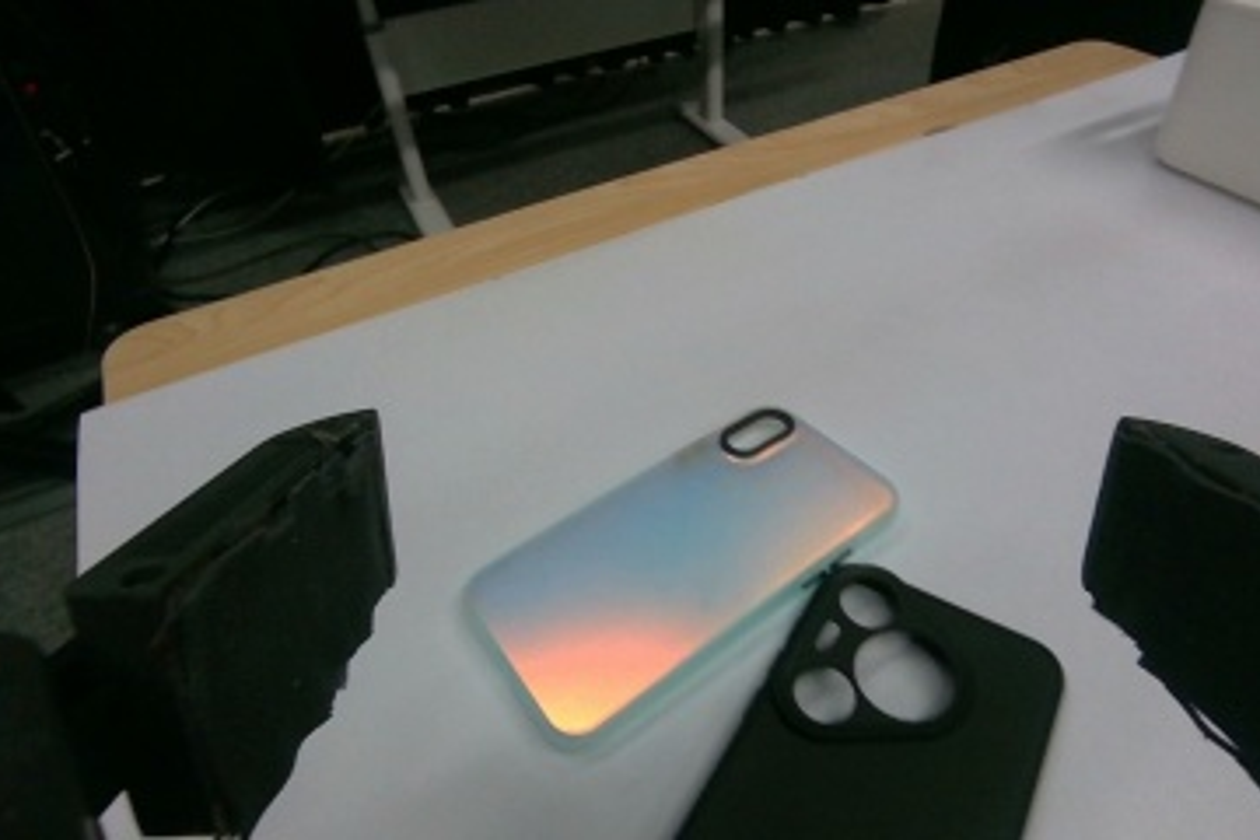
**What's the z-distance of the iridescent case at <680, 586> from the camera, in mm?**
Looks like 260 millimeters.

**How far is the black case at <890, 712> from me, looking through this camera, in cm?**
About 22.6 centimeters.

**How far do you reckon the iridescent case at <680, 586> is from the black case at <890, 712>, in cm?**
Estimated: 7.7 centimeters.

